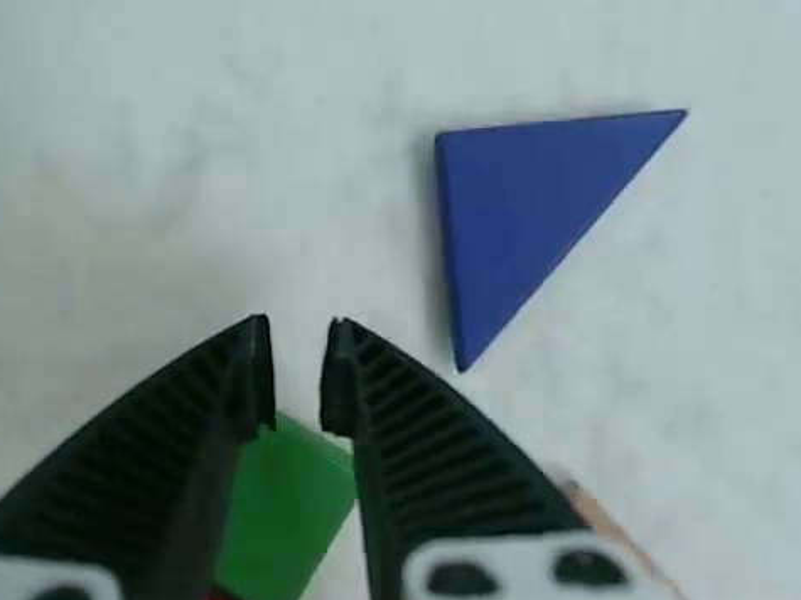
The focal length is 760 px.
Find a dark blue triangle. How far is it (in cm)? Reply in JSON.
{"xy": [537, 213], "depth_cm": 14.8}
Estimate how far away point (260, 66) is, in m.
0.157
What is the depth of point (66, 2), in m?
0.160
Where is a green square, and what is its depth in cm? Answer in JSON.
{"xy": [292, 516], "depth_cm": 14.9}
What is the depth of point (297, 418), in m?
0.155
